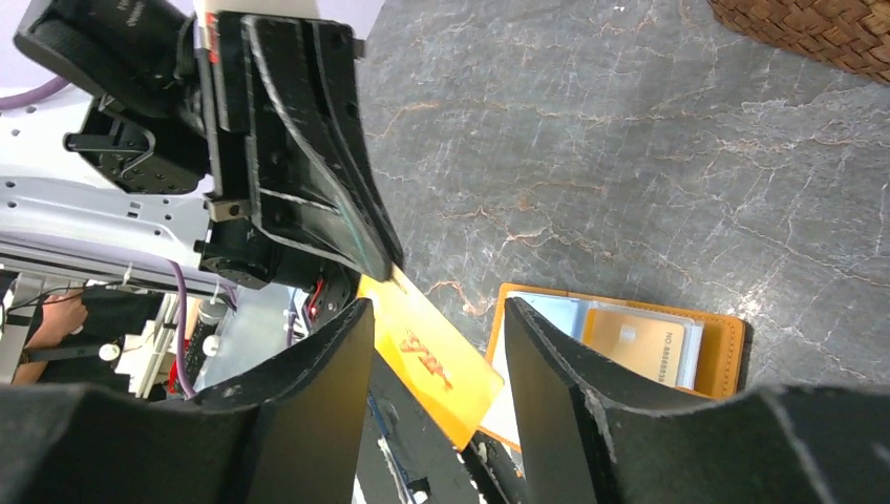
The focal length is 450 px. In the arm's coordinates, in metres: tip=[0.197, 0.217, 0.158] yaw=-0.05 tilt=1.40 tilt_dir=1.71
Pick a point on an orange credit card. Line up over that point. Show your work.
Orange credit card: at (446, 373)
Going straight down, the gripper lands at: (650, 364)
Gap right in the picture ≈ -0.033 m
Gap up in the picture ≈ -0.014 m
Picture right, in the arm's axes = (cos(yaw), sin(yaw)) = (cos(-0.05), sin(-0.05)) = (0.999, -0.050)
Picture up, in the arm's axes = (-sin(yaw), cos(yaw)) = (0.050, 0.999)
Move = gap right × picture right + gap up × picture up = -0.033 × (0.999, -0.050) + (-0.014) × (0.050, 0.999) = (-0.034, -0.012) m
New position = tip + move = (0.197, 0.217) + (-0.034, -0.012) = (0.163, 0.205) m
Length of the move = √((-0.034)² + (-0.012)²) = 0.036 m
Already lined up (within 0.02 m)? 0.036 ≥ 0.02, so no
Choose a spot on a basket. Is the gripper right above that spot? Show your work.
Basket: at (832, 30)
Going straight down, the gripper lands at: (650, 364)
Gap right in the picture ≈ 0.117 m
Gap up in the picture ≈ 0.110 m
Picture right, in the arm's axes = (cos(yaw), sin(yaw)) = (cos(-0.05), sin(-0.05)) = (0.999, -0.050)
Picture up, in the arm's axes = (-sin(yaw), cos(yaw)) = (0.050, 0.999)
Move = gap right × picture right + gap up × picture up = 0.117 × (0.999, -0.050) + 0.110 × (0.050, 0.999) = (0.122, 0.104) m
New position = tip + move = (0.197, 0.217) + (0.122, 0.104) = (0.319, 0.321) m
Length of the move = √(0.122² + 0.104²) = 0.160 m
Lined up (within 0.02 m)? 0.160 ≥ 0.02, so no
